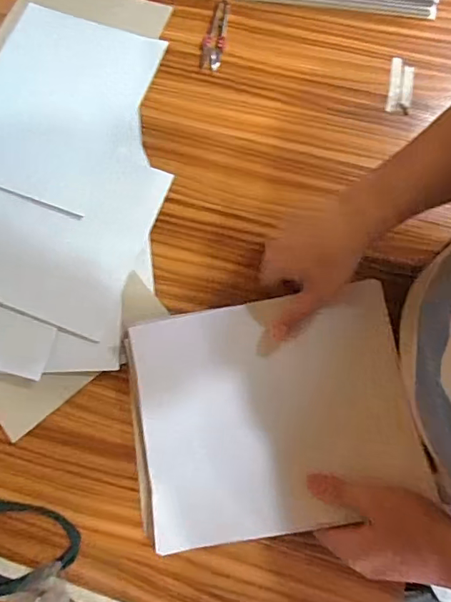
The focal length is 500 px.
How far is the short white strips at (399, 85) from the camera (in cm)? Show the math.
Edges: (401, 57), (394, 113)
True size ≈ 6.8 cm
Size in the image = √((401 - 394)² + (113 - 57)²) = 56 px
Depth = focal length · true size / size in the image = 500 · 6.8 / 56 = 60.7 cm
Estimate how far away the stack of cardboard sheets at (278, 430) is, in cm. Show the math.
Edges: (135, 441), (405, 391)
True size ≈ 26.8 cm
Size in the image = √((405 - 135)² + (441 - 391)²) = 275 px
Depth = focal length · true size / size in the image = 500 · 26.8 / 275 = 48.7 cm
